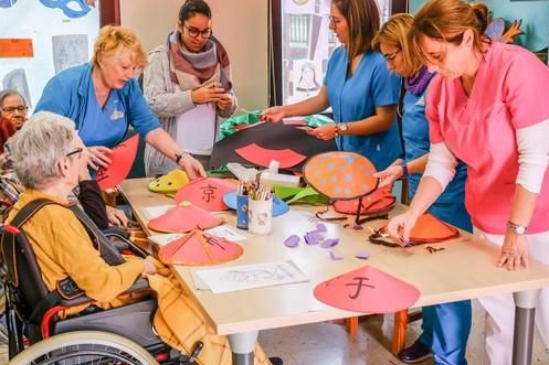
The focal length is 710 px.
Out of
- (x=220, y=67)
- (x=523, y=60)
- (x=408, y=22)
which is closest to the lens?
(x=523, y=60)

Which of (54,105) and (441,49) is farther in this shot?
(54,105)

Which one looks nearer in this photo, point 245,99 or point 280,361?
point 280,361

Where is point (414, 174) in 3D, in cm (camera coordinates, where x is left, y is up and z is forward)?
(-53, 3, 267)

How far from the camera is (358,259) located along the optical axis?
200 centimetres

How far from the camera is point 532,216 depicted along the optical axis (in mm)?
2064

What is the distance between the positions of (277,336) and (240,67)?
1.59 meters

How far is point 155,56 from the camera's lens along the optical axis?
3.28m

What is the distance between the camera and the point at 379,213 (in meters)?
2.45

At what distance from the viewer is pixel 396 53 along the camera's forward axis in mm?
2492

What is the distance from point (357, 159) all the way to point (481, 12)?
0.71 meters

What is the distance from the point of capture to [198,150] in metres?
3.38

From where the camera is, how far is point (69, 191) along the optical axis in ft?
6.67

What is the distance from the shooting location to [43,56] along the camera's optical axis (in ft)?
12.2

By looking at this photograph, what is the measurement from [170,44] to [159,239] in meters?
1.35

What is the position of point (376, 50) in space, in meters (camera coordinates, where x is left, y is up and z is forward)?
(-0.41, 0.53, 2.86)

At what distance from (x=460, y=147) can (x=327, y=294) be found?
27.1 inches

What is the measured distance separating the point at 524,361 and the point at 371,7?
59.7 inches

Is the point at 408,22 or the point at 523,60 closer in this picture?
the point at 523,60

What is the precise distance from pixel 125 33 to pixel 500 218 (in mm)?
1482

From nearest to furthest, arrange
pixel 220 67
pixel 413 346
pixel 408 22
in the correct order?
pixel 408 22
pixel 413 346
pixel 220 67

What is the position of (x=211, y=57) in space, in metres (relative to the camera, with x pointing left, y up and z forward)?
(0.29, 0.58, 3.33)

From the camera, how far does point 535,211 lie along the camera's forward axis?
206cm
